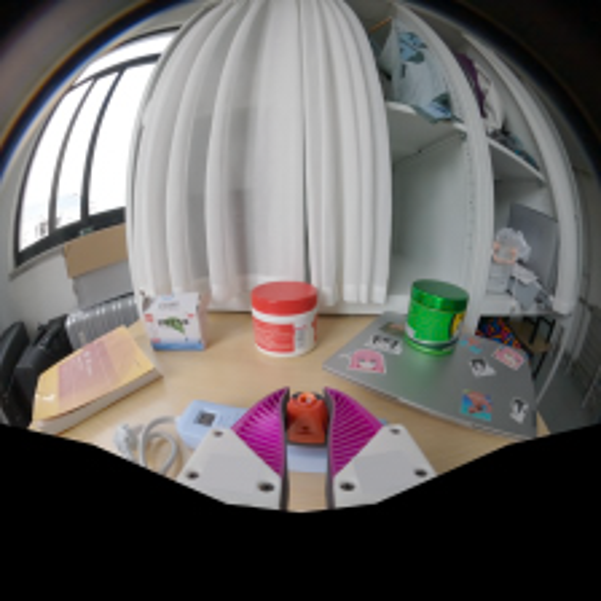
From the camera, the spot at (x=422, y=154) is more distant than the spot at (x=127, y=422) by 39.9 cm.
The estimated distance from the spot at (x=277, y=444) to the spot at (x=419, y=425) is 19.1 cm.
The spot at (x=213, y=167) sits 31.6 cm from the camera.
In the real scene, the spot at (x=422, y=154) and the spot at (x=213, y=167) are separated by 66.1 cm, point to point.
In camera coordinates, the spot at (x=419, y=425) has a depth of 19.7 cm.
